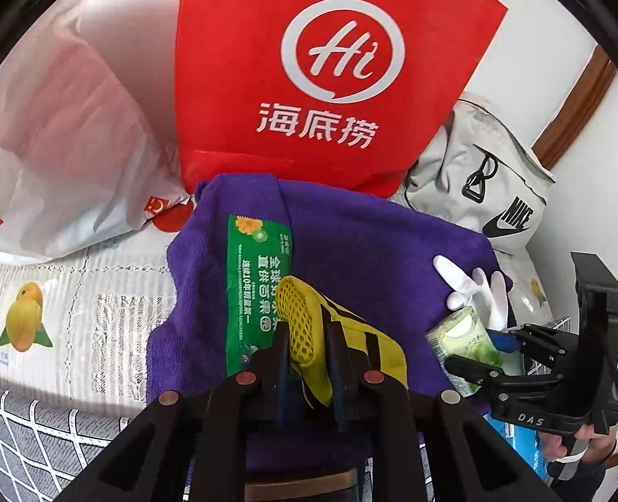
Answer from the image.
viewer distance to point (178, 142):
18.2 cm
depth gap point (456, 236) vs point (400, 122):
8.3 cm
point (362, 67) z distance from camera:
14.0 cm
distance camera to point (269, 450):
9.6 cm
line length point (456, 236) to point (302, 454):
27.7 cm
